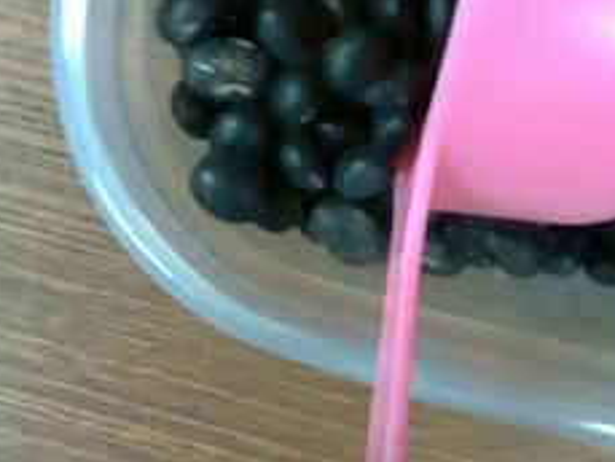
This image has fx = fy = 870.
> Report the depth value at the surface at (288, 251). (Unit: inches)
4.8 in
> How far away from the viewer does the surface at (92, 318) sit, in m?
0.193 m
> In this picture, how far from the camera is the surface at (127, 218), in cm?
11.1 cm
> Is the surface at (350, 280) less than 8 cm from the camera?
No
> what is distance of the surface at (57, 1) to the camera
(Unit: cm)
10.9 cm
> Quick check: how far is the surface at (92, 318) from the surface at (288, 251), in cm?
8.5 cm
